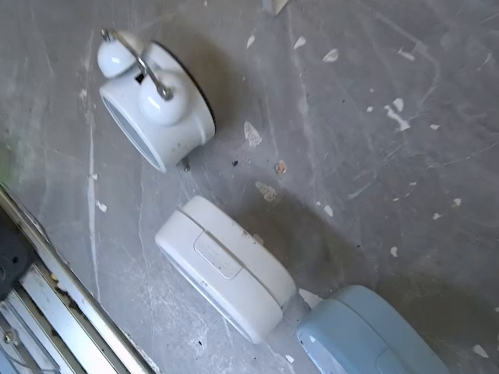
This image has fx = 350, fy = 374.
Question: If this image were rotated a full 360 degrees, on which side of the light blue clock seen at x=384, y=348 would the white rounded-square clock seen at x=223, y=267 be, right or left?
1: left
2: right
Answer: 1

Question: Measuring in pixels up from the bottom edge of the photo, is the light blue clock seen at x=384, y=348 at a lesser height than the white rounded-square clock seen at x=223, y=267?
1: no
2: yes
Answer: 2

Question: If this camera image were flipped horizontally twice, which side of the white rounded-square clock seen at x=223, y=267 would the light blue clock seen at x=384, y=348 be on: left or right?
1: right
2: left
Answer: 1

